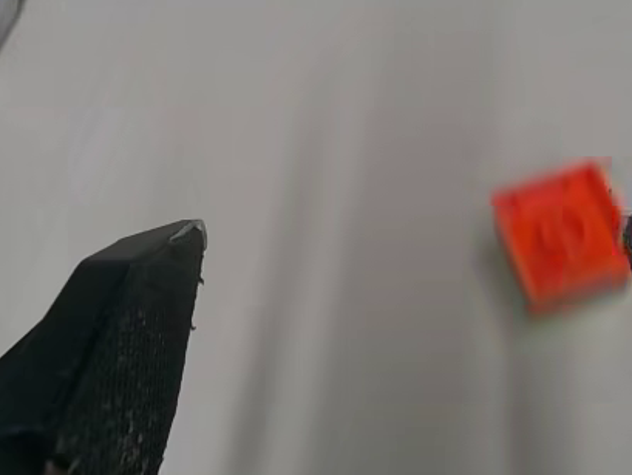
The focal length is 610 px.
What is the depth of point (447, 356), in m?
0.191
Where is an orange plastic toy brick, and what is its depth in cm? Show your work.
Position in the image: (558, 220)
Endpoints: (543, 179), (588, 293)
Apparent size = √((588 − 543)² + (293 − 179)²) = 123 px
Physical size ≈ 3.3 cm
Distance from the camera = focal length × physical size / apparent size = 610 × 3.3 / 123 = 16.4 cm
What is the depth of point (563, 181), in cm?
17.0
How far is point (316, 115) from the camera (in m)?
0.242
